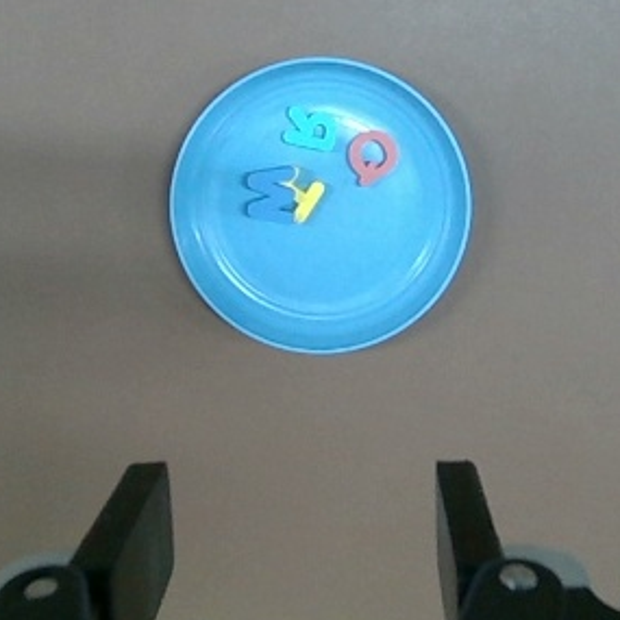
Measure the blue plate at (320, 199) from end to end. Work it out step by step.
Actual size ≈ 19.8 cm
Edge pixels: (170, 205), (470, 205)
Apparent size = 470 − 170 = 300 px
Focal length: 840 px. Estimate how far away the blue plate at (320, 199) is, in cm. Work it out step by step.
Distance = focal length × actual size / apparent size = 840 × 19.8 / 300 = 55.4 cm
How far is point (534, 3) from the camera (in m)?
0.557
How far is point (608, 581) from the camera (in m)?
0.623
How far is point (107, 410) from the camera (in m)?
0.597
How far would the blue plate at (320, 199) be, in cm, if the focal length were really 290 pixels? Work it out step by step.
Distance = focal length × actual size / apparent size = 290 × 19.8 / 300 = 19.1 cm
